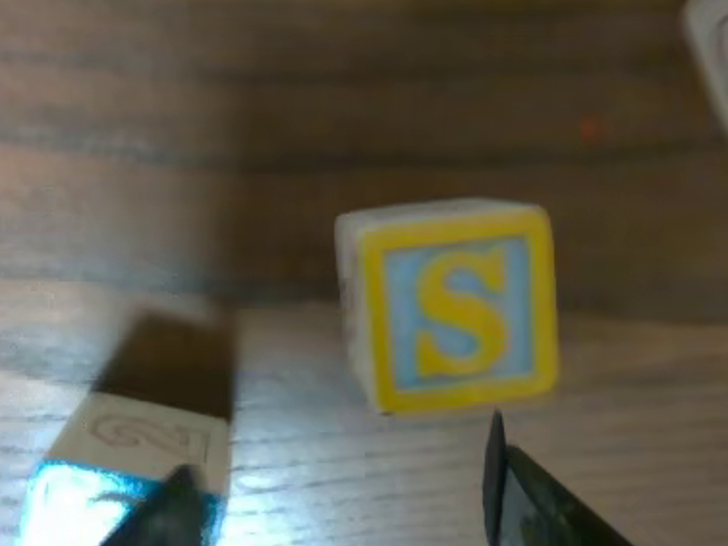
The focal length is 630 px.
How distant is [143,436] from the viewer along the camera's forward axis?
106 mm

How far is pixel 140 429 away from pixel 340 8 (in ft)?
0.279

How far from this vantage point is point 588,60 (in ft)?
0.411

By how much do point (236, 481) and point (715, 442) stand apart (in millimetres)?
106

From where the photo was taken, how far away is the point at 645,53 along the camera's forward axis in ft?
0.416

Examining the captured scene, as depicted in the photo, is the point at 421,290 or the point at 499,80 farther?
the point at 499,80

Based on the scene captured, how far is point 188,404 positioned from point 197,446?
0.050 feet

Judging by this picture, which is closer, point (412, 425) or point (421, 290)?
point (421, 290)

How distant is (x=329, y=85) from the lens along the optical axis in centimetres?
11.8

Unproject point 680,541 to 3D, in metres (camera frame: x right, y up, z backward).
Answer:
(0.072, -0.061, -0.146)

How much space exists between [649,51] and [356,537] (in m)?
0.116

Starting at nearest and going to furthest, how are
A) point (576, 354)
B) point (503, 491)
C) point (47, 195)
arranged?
point (503, 491) → point (47, 195) → point (576, 354)

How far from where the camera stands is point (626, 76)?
127mm

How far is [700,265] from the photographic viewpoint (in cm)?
13.6

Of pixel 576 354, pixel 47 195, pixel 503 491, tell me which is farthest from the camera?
pixel 576 354

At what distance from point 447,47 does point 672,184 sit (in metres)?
0.055

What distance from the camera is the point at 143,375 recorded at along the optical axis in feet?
0.396

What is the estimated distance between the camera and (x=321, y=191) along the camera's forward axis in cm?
12.1

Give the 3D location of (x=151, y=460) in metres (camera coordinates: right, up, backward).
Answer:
(-0.035, -0.031, -0.100)

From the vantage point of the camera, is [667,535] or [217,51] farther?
[667,535]

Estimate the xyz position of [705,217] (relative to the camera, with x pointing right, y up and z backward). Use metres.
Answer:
(0.071, 0.012, -0.134)

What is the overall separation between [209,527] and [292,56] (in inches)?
3.32

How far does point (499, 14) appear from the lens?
0.398ft
